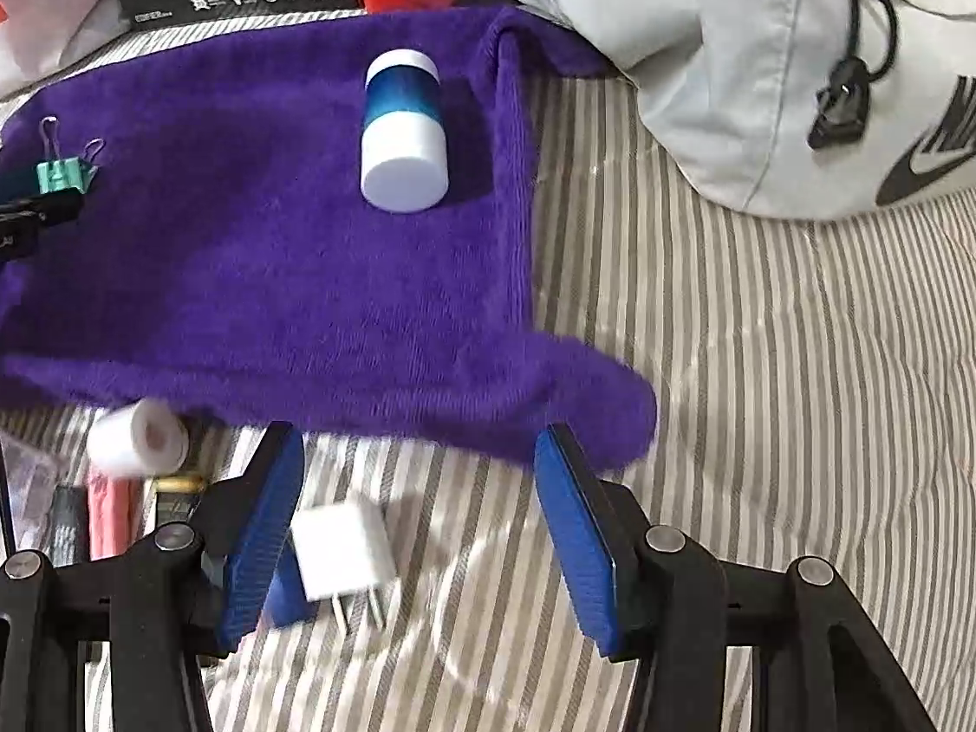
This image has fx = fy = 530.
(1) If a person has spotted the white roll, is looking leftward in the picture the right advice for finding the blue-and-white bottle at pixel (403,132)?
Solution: no
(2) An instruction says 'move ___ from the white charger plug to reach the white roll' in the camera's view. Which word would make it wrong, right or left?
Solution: right
